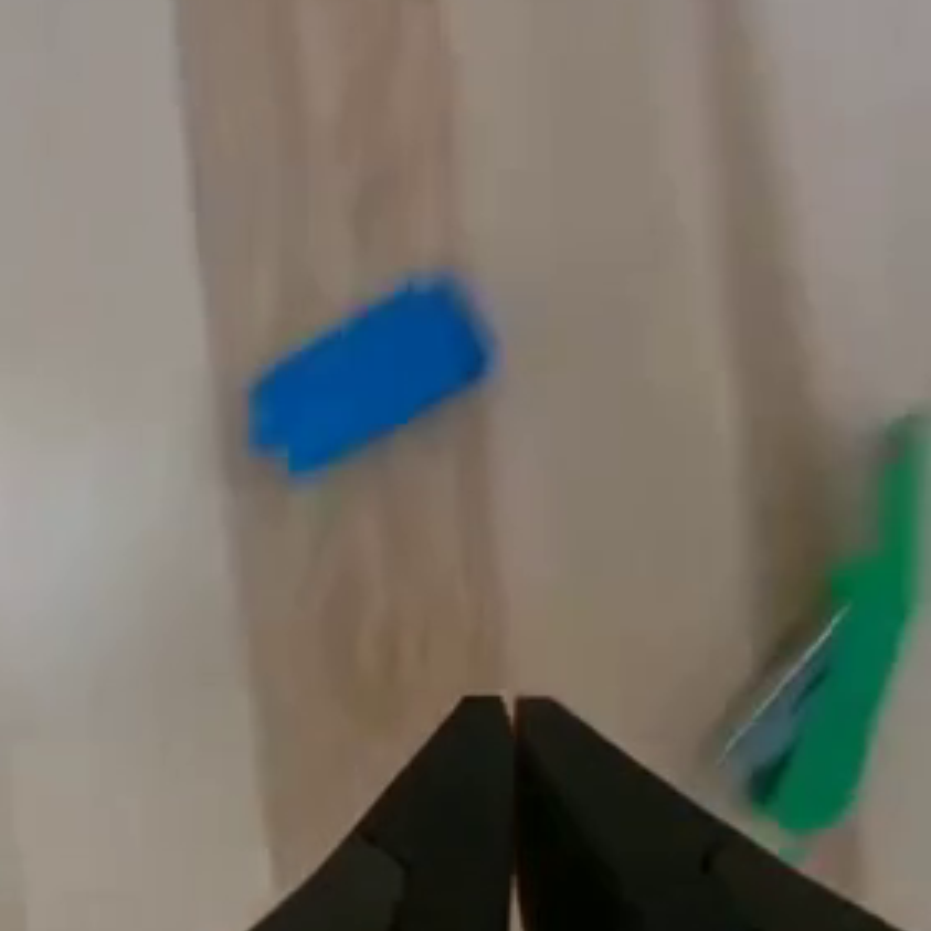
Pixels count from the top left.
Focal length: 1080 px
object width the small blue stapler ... 0.8 inches.
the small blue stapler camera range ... 6.5 inches.
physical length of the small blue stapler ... 1.7 inches.
